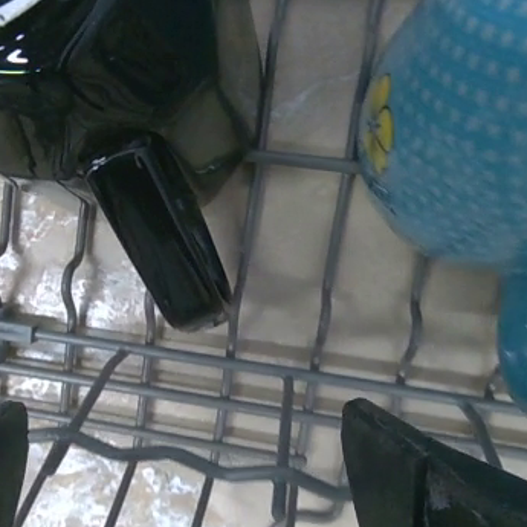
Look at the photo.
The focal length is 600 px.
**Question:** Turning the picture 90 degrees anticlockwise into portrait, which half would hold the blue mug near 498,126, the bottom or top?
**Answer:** top

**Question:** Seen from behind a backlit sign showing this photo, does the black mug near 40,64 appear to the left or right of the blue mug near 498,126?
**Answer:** right

